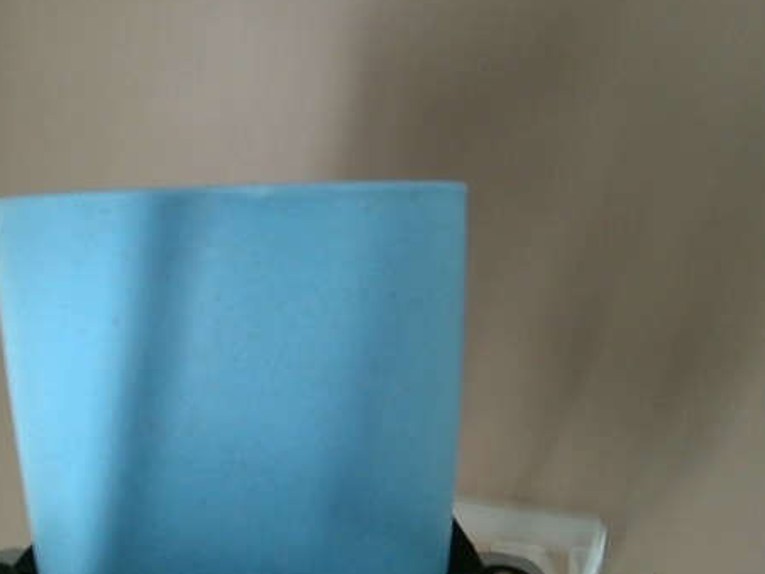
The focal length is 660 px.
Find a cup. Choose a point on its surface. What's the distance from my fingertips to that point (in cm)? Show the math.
Where the fingertips would meet: pixel (265, 502), depth: about 16.4 cm
Cup: pixel (236, 358), depth: about 10.6 cm
Forward = object depth - fingertip depth = 10.6 - 16.4 = -5.8 cm
Right of the fingertips: about -0.1 cm
Down from the fingertips: about -4.6 cm
Total distance = sqrt(forward^2 + right^2 + down^2) = sqrt((-5.8)^2 + (-0.1)^2 + (-4.6)^2) = 7.4 cm
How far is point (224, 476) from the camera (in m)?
0.114
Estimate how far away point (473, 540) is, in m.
0.519
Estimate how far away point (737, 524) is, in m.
0.507
